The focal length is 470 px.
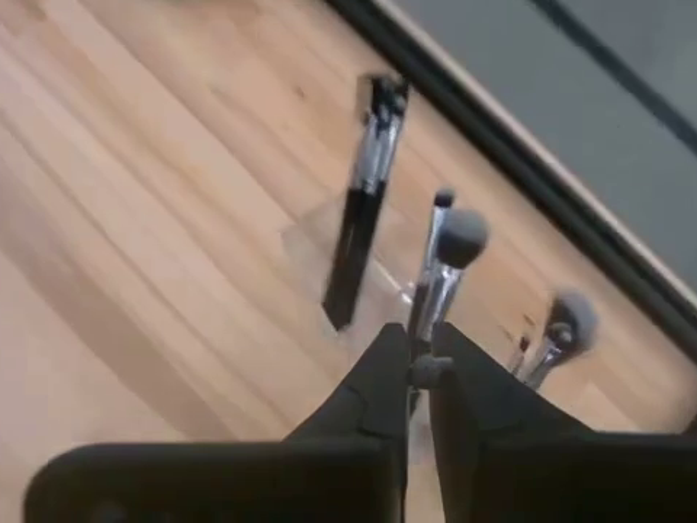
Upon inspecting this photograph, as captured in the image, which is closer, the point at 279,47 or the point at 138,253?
the point at 138,253

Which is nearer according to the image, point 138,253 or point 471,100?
point 138,253

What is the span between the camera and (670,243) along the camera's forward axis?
1.236 m

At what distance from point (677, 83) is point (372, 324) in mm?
1549

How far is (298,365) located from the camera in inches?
11.62

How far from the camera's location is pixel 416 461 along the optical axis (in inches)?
11.38

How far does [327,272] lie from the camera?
31.0 cm

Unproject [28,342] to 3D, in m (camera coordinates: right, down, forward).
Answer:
(-0.189, 0.048, 0.284)

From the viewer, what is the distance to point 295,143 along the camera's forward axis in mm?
327

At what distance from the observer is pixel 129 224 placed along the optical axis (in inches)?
11.98

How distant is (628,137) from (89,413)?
146.0 centimetres

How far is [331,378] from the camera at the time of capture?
0.970ft

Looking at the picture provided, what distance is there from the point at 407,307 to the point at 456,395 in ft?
0.775

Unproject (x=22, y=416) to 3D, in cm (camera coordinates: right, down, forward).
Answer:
(-18.7, 8.9, 27.6)

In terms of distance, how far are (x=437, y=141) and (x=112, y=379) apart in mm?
263

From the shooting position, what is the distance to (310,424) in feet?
0.202

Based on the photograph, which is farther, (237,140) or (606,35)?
(606,35)

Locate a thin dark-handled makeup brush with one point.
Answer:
(439,276)
